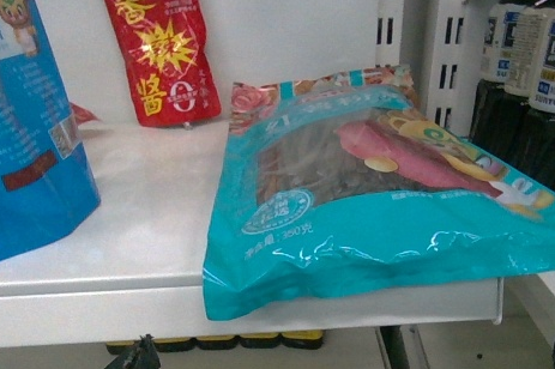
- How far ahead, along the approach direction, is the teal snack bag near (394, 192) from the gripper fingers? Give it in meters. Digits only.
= 0.163
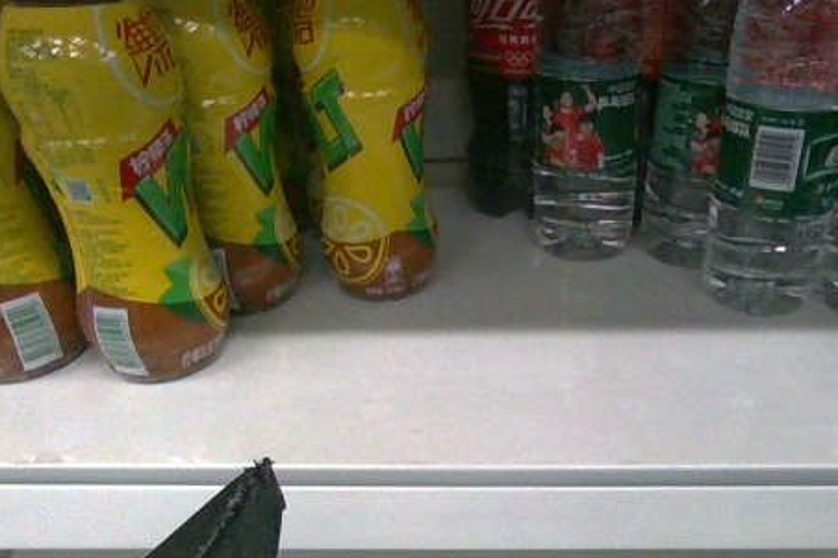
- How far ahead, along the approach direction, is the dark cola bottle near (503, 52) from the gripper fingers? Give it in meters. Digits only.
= 0.414
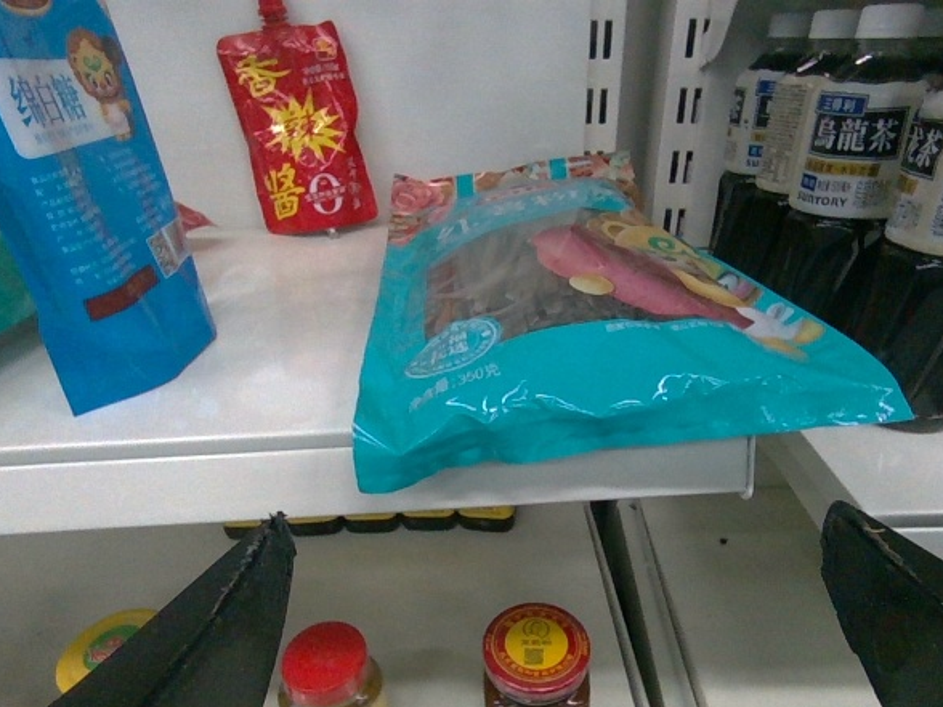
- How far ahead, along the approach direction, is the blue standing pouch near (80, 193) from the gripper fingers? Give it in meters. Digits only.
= 0.194
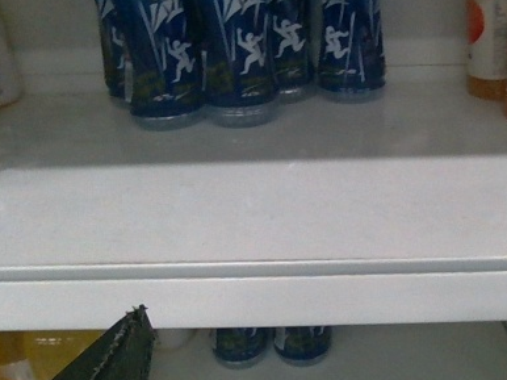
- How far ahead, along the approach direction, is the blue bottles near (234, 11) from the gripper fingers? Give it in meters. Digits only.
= 0.369
